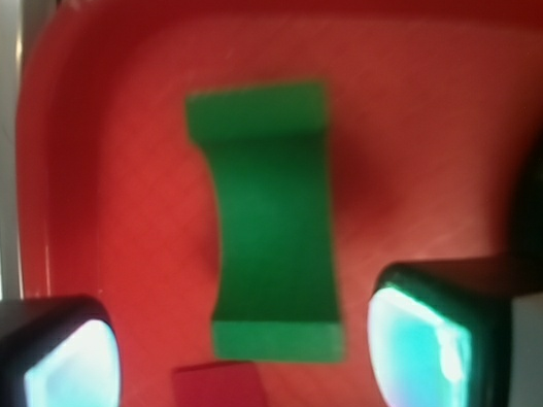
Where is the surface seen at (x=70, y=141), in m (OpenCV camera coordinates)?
(-0.067, -0.021, 0.107)

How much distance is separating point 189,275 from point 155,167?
3.9cm

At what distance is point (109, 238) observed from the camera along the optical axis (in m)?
0.117

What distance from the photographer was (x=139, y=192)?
11.4 centimetres

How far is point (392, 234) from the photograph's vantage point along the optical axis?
0.366ft

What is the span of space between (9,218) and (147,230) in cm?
5.1

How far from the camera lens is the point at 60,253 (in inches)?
4.31

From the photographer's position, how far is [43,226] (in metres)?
0.105

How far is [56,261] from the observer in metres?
0.109

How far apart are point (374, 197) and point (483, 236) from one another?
3.7cm

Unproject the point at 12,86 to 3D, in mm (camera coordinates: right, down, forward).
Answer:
(-88, -40, 104)

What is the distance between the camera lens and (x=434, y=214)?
110mm

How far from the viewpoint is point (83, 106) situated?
10.7 centimetres

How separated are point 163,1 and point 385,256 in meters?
0.107
